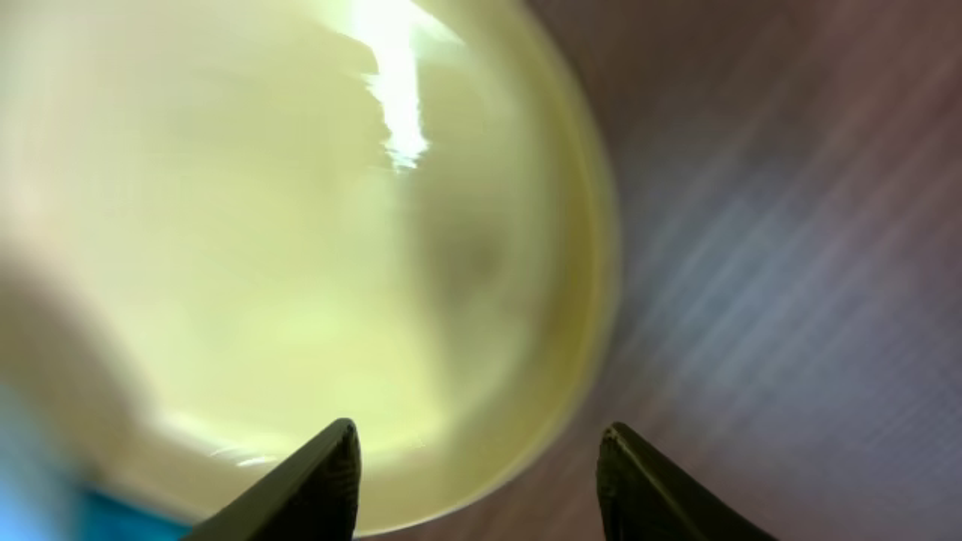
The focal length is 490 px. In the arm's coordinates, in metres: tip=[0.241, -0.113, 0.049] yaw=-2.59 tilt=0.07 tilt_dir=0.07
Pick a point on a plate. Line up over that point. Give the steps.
Plate: pixel (301, 211)
Where the gripper would land: (489, 321)
Offset right in the image ≈ -0.052 m
Offset up in the image ≈ 0.032 m
Image right, in the arm's axes = (cos(yaw), sin(yaw)) = (cos(-2.59), sin(-2.59)) = (-0.852, -0.524)
Image up, in the arm's axes = (-sin(yaw), cos(yaw)) = (0.524, -0.852)
Move = offset right × image right + offset up × image up = -0.052 × (-0.852, -0.524) + 0.032 × (0.524, -0.852) = (0.061, 0.000) m
New position = tip + move = (0.241, -0.113) + (0.061, 0.000) = (0.302, -0.113) m
Length of the move = √(0.061² + 0.000²) = 0.061 m
Lined up to begin with (within 0.02 m)? 0.061 ≥ 0.02, so no
